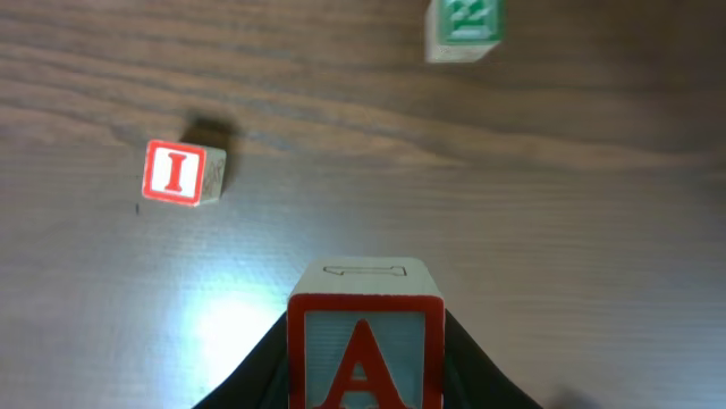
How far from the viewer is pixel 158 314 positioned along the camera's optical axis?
0.225 metres

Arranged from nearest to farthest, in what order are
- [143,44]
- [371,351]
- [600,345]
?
1. [371,351]
2. [143,44]
3. [600,345]

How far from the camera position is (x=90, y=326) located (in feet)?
0.740

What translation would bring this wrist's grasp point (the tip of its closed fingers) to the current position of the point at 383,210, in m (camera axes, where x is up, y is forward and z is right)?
(0.030, 0.124, 0.015)

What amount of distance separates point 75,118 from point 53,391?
171 mm

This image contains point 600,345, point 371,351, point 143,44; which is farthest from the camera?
point 600,345

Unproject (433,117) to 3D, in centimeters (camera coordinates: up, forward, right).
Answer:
(4.9, 21.3, 4.3)

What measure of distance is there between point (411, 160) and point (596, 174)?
4.35 inches

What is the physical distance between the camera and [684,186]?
0.218 m

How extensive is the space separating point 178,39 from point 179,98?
33mm

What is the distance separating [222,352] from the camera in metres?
0.228

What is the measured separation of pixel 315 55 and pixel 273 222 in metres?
0.099

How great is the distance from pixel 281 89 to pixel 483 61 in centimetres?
11.7

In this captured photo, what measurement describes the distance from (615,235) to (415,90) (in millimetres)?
149

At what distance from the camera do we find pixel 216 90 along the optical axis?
0.211 meters

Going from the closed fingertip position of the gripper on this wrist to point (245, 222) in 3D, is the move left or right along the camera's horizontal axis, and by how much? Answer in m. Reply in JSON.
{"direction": "left", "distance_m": 0.068}

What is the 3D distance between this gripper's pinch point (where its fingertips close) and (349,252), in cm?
12.7

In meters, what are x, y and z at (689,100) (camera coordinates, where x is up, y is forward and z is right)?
(0.060, 0.213, 0.192)

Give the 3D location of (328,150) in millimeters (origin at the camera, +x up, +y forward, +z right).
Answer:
(30, 215, -18)

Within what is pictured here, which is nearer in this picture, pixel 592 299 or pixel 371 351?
pixel 371 351

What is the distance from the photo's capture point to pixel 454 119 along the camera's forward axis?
0.213m

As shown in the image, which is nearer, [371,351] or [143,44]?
[371,351]

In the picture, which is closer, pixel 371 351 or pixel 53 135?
pixel 371 351

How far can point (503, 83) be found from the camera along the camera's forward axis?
21.1cm

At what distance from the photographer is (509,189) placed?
8.56 inches

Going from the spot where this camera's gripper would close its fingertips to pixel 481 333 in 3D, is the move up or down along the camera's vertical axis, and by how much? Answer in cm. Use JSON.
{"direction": "down", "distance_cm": 4.6}

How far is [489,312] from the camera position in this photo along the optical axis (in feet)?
0.740
